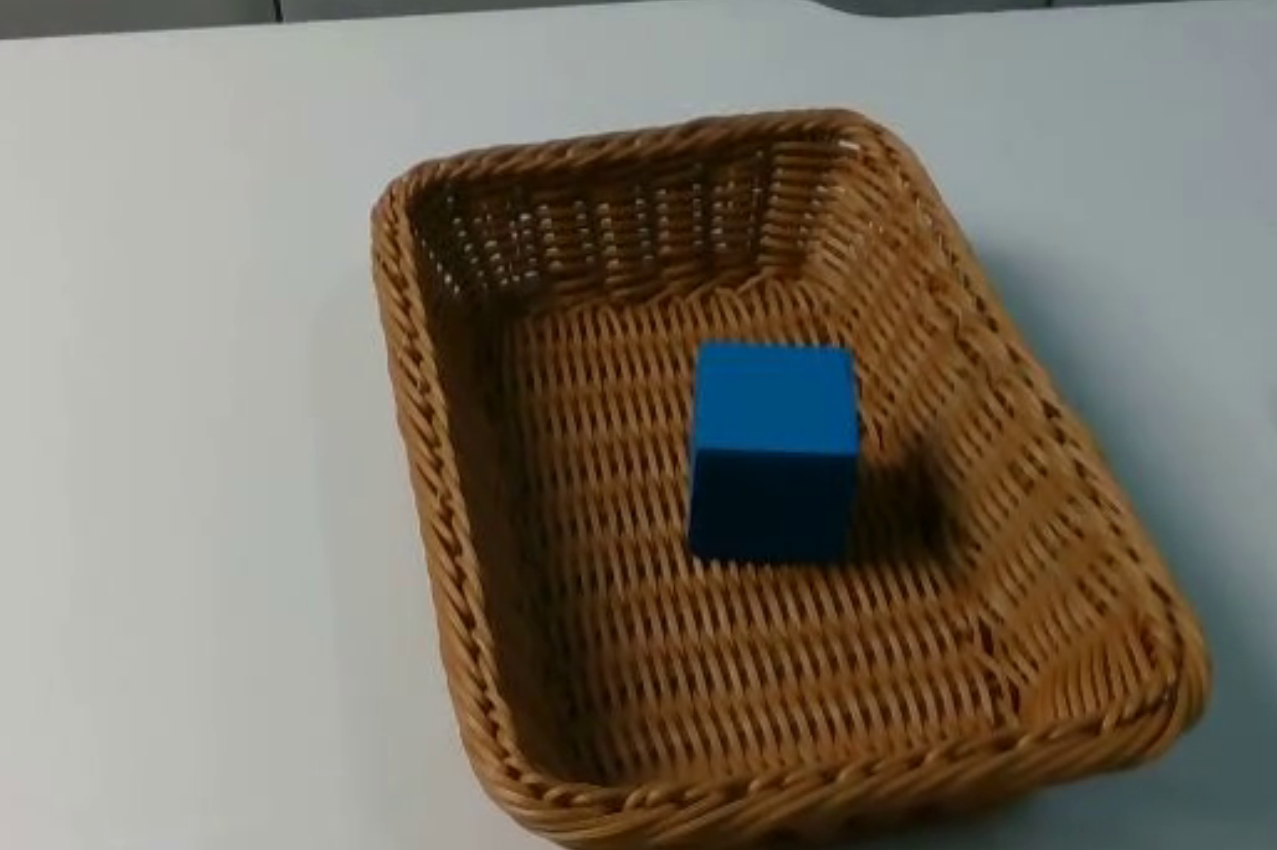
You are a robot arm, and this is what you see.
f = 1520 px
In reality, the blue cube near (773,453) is 5 cm wide.
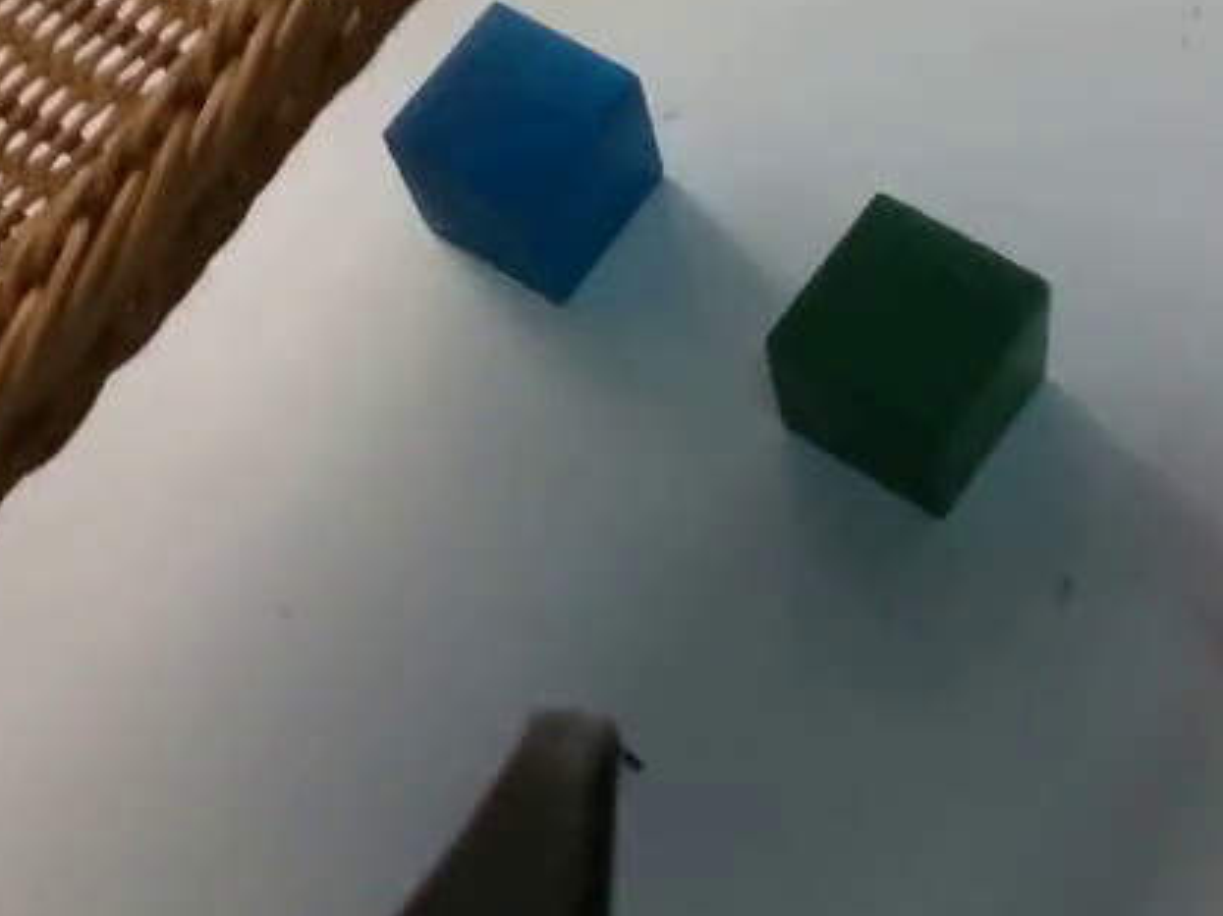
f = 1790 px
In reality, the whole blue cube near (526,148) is 7 cm wide.
